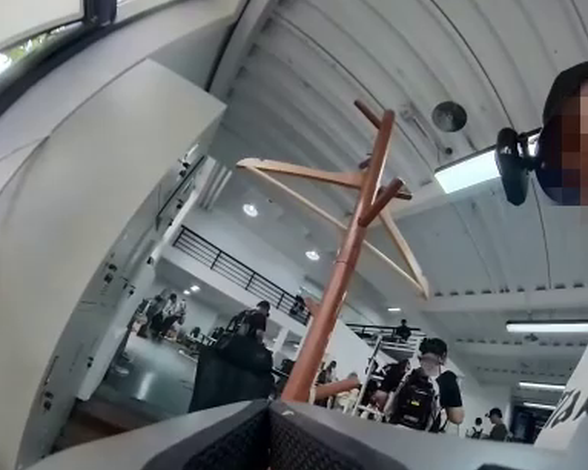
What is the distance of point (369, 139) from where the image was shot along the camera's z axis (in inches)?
74.45

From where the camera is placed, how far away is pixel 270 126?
2143mm

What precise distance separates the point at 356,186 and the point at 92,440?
1830 mm

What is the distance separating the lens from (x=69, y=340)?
474 millimetres

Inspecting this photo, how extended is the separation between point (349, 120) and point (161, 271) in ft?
19.062

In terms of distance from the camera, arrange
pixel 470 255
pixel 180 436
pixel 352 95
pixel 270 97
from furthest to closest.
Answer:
pixel 470 255 > pixel 270 97 > pixel 352 95 > pixel 180 436

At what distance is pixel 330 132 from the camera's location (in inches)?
78.21

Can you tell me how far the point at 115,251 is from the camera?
1.954 feet

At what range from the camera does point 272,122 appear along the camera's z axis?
82.46 inches

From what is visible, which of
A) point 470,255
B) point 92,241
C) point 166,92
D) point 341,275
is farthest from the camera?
point 470,255

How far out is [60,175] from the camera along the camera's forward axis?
0.504 metres

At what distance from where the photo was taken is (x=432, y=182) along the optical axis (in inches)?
75.66

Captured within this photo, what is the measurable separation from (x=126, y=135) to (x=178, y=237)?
605.6 centimetres

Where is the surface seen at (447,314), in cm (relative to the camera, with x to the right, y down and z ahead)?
(255.4, 117.1, 335.6)

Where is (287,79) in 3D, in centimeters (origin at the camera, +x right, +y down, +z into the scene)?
(-2.3, -121.2, 171.7)

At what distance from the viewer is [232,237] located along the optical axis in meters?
6.758

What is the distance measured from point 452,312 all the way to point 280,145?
137.51 inches

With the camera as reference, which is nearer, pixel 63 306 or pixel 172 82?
pixel 63 306

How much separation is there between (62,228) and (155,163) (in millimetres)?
345

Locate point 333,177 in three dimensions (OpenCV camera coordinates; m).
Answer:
(0.078, -0.114, 0.465)

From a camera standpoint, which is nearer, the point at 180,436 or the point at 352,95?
the point at 180,436

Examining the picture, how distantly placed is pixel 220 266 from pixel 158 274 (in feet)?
5.669
